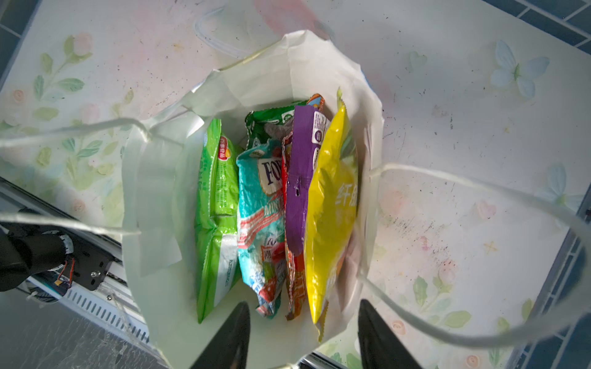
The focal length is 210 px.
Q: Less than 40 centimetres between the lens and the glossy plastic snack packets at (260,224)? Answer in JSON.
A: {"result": true}
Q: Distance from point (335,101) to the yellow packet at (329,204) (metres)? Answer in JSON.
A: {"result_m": 0.103}
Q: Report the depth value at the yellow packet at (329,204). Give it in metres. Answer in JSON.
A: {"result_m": 0.136}
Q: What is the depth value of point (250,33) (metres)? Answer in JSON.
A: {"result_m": 0.413}
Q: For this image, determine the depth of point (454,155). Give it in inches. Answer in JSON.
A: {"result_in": 15.6}
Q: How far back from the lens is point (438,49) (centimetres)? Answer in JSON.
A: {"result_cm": 40.3}
